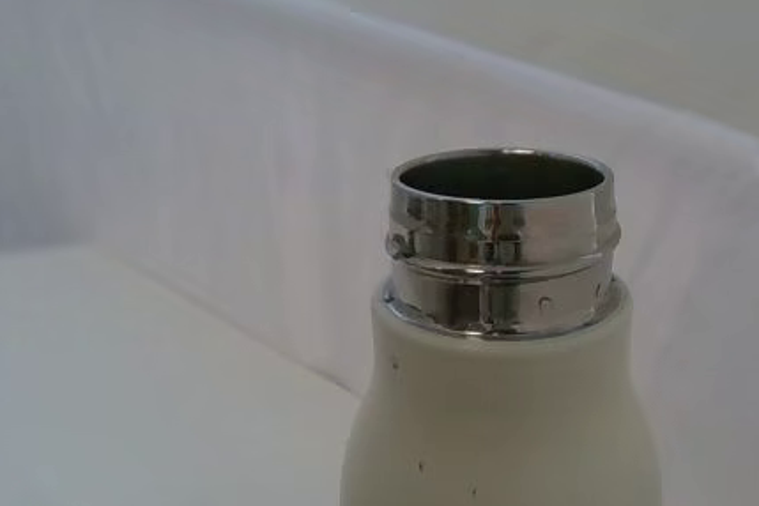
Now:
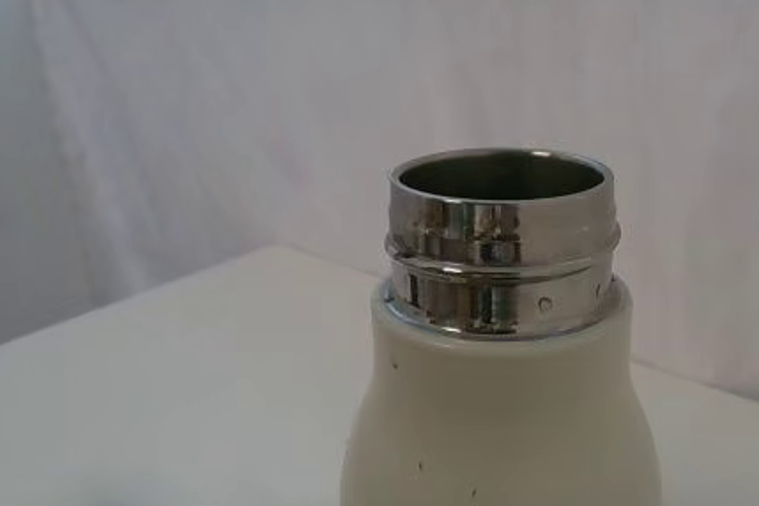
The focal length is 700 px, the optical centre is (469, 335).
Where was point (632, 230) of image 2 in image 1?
hidden
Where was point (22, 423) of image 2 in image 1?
out of view
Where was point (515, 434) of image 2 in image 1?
moved
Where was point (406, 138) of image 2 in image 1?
[257, 183]
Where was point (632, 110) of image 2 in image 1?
hidden
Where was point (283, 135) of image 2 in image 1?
[130, 140]
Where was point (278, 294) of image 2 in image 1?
[85, 294]
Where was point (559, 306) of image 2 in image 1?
moved
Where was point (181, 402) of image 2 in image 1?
out of view
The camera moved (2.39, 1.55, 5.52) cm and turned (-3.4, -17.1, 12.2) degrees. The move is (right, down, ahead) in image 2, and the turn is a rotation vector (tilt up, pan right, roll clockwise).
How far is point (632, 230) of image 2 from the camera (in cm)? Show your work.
Match in image 1: hidden, so can't triangulate
Depth: about 47.5 cm
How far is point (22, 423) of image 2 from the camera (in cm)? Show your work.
Match in image 1: out of view, so can't triangulate
Depth: about 48.2 cm
